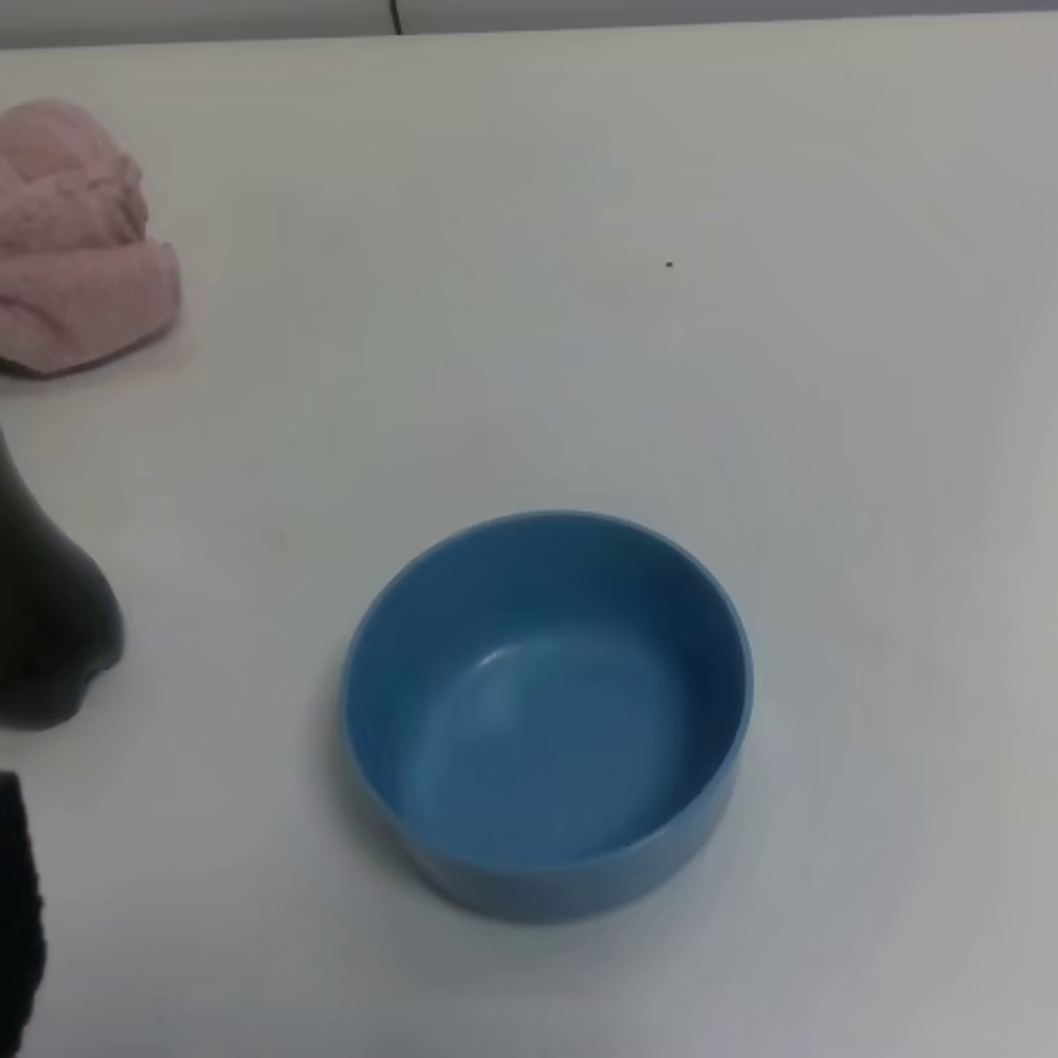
width (the blue bowl) (cm):
11
the blue bowl observed depth (cm):
41
